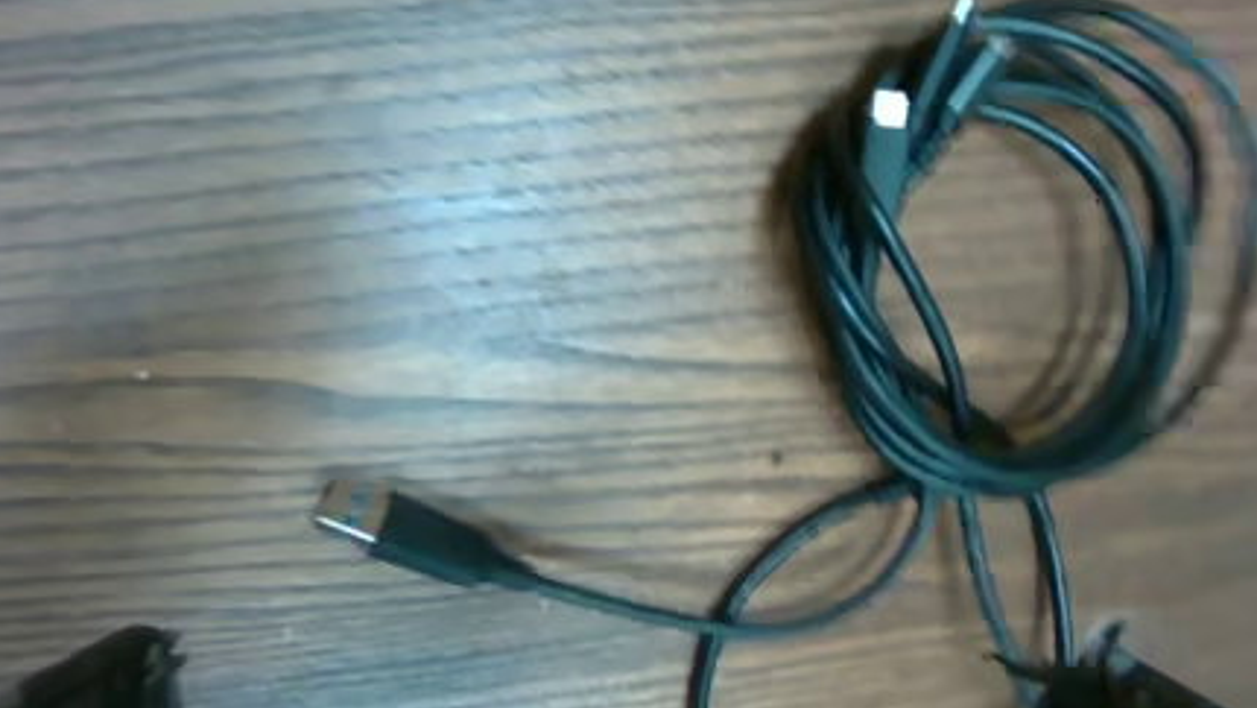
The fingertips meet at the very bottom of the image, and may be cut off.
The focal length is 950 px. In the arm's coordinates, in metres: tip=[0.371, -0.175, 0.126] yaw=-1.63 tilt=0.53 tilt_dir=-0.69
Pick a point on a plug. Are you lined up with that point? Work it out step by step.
Plug: pixel (375, 522)
Spot straight below the gripper: (441, 478)
Gap right in the picture: about -0.014 m
Gap up in the picture: about -0.010 m
Picture right, in the arm's axes = (cos(yaw), sin(yaw)) = (cos(-1.63), sin(-1.63)) = (-0.059, -0.998)
Picture up, in the arm's axes = (-sin(yaw), cos(yaw)) = (0.998, -0.059)
Move = gap right * picture right + gap up * picture up = -0.014 * (-0.059, -0.998) + (-0.010) * (0.998, -0.059) = (-0.009, 0.015) m
Target = tip + move = (0.371, -0.175) + (-0.009, 0.015) = (0.362, -0.160) m
Length of the move = sqrt((-0.009)^2 + 0.015^2) = 0.017 m
Lined up (within 0.02 m)? 0.017 < 0.02, so yes
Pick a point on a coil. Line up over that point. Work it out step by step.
Coil: pixel (1027, 235)
Spot straight below the gripper: (441, 478)
Gap right in the picture: about 0.165 m
Gap up in the picture: about 0.062 m
Picture right, in the arm's axes = (cos(yaw), sin(yaw)) = (cos(-1.63), sin(-1.63)) = (-0.059, -0.998)
Picture up, in the arm's axes = (-sin(yaw), cos(yaw)) = (0.998, -0.059)
Move = gap right * picture right + gap up * picture up = 0.165 * (-0.059, -0.998) + 0.062 * (0.998, -0.059) = (0.052, -0.168) m
Target = tip + move = (0.371, -0.175) + (0.052, -0.168) = (0.423, -0.343) m
Length of the move = sqrt(0.052^2 + (-0.168)^2) = 0.176 m
Lined up before moving (within 0.02 m)? 0.176 >= 0.02, so no
